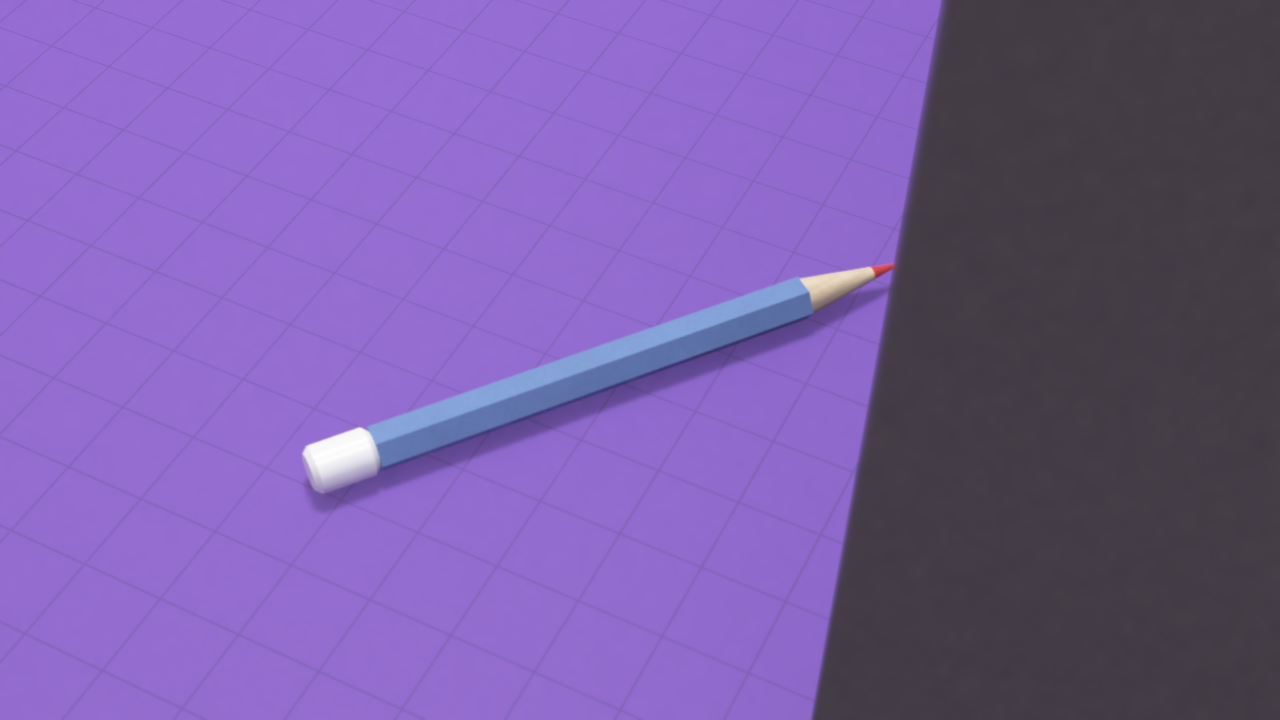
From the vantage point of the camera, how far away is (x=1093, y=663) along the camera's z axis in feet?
0.600

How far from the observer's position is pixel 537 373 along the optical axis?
0.302 m

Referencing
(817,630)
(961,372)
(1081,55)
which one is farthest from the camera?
(817,630)

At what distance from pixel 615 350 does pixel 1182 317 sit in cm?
16.7

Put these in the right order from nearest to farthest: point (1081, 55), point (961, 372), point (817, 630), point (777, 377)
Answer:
point (1081, 55) → point (961, 372) → point (817, 630) → point (777, 377)

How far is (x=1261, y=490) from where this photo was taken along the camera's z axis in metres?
0.156

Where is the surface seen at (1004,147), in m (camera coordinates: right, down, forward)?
(0.029, -0.017, 0.142)

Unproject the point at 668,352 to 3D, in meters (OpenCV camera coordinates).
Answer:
(0.005, -0.001, 0.308)

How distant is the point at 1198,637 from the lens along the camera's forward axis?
173mm

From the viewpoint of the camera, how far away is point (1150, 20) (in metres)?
0.128

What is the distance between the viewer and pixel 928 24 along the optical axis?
1.253 feet

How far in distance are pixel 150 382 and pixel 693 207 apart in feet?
0.348

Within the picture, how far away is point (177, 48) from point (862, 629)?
233 millimetres

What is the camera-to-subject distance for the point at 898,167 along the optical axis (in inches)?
13.82

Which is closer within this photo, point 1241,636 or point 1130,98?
point 1130,98

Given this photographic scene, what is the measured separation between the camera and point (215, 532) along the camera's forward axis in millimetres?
288

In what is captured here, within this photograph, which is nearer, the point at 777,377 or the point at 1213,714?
the point at 1213,714

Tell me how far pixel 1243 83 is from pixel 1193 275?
0.063ft

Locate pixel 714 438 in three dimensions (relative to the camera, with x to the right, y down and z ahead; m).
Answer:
(0.013, 0.013, 0.304)

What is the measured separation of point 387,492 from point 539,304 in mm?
49

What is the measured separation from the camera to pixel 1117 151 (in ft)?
0.451

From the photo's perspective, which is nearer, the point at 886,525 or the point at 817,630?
the point at 886,525
